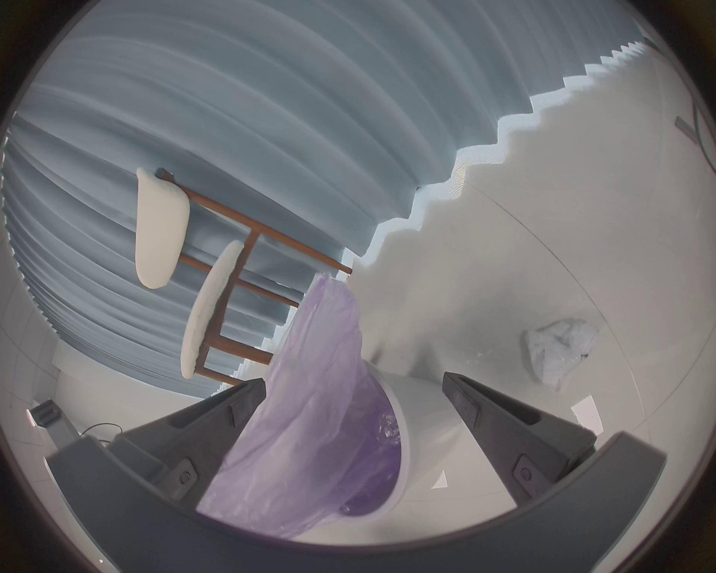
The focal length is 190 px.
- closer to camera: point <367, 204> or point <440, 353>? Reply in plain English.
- Point <440, 353> is closer.
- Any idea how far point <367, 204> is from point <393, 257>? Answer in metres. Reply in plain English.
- Close to 0.198 m.
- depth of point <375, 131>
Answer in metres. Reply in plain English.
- Point <375, 131> sits about 0.453 m away.
